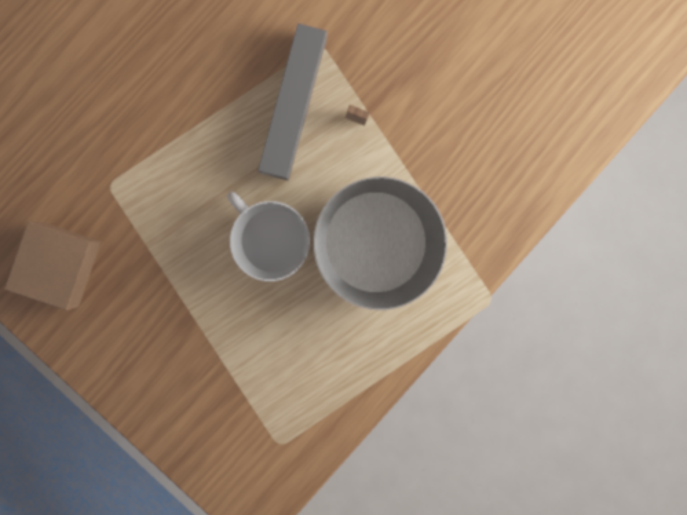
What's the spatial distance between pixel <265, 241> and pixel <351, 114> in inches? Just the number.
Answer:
7.0
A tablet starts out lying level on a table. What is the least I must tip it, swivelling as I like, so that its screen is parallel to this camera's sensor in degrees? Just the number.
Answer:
2
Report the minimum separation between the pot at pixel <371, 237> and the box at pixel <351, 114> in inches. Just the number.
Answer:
2.6
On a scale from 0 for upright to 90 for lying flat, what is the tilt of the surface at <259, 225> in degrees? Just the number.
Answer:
90
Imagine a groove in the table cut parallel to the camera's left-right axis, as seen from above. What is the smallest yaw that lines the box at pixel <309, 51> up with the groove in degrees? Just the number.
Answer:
75
